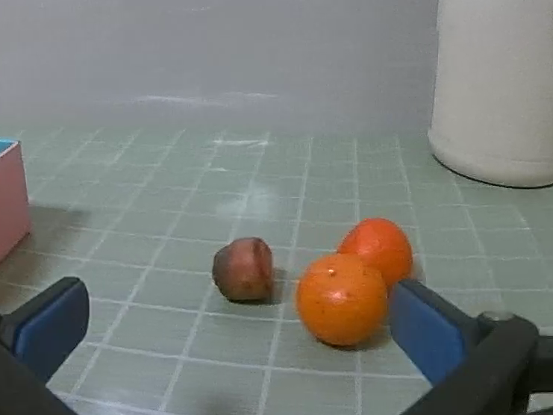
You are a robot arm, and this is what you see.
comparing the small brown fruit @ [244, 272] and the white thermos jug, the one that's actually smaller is the small brown fruit.
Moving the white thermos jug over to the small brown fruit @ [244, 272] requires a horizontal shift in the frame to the left.
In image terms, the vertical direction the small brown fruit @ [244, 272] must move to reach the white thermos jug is up.
